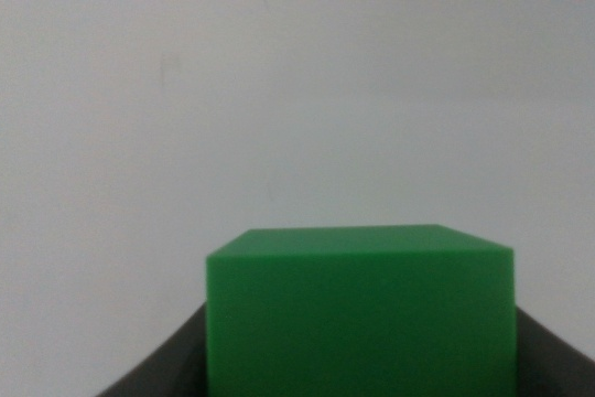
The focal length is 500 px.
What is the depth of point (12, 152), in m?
0.220
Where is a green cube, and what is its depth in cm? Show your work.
Location: (365, 310)
Opposite edges: (206, 310), (515, 310)
Span in pixels = 515 - 206 = 309 px
Actual span ≈ 5.8 cm
Distance from the camera = focal length · actual span / span in pixels = 500 · 5.8 / 309 = 9.4 cm
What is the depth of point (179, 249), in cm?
22.2
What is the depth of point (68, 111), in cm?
22.3
